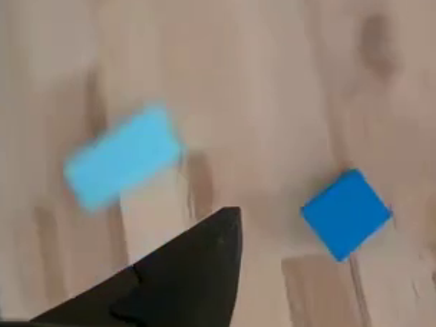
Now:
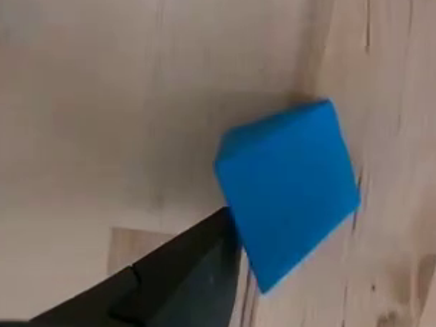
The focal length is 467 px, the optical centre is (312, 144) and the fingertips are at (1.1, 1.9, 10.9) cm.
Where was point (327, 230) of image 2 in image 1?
[374, 229]
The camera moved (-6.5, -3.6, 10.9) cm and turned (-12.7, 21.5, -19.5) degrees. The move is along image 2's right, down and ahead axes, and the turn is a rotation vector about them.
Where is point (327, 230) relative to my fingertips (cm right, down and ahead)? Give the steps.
Match in image 1: (374, 229)
Lens distortion: small
With the camera's turn undone = (374, 229) rotated by (12.7, -21.5, 19.5) degrees = (184, 112)
Parallax in x = 184 − 327 = -143 px
Pixels from centre = 184 − 312 = -128 px
Depth = (focal length × move right − pixels from centre × move ahead) ÷ parallax = (467 × (-6.5) − (-128) × 10.9) ÷ (-143) = (-3035.5 − (-1395.2)) ÷ (-143) = -1640.3 ÷ (-143) = 11.5 cm
Right of the camera = (x − centre x) × depth ÷ focal length = (327 − 312) × 11.5 ÷ 467 = 0.4 cm
Down from the camera = (y − centre y) × depth ÷ focal length = (230 − 144) × 11.5 ÷ 467 = 2.1 cm
Offset = (right, down, depth) − fingertips = (0.4, 2.1, 11.5) − (1.1, 1.9, 10.9) = (-0.7, 0.2, 0.6) cm
Between the fingers? yes
